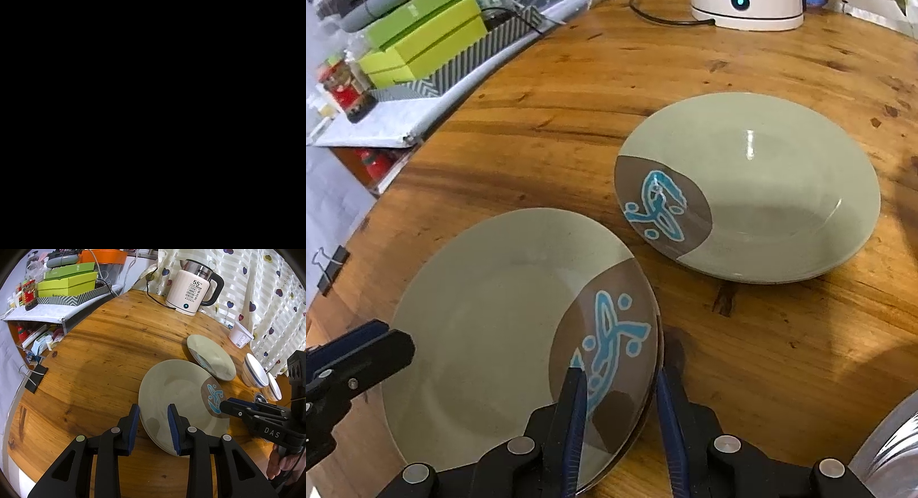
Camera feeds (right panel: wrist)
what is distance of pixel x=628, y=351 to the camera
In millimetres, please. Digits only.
122
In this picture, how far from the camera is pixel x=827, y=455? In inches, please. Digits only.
4.1
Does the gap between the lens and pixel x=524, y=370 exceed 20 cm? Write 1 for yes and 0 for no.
0
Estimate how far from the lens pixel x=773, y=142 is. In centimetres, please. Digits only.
19.2
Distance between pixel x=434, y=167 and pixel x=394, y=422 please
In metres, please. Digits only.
0.240
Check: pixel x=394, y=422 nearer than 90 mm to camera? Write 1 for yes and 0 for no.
0
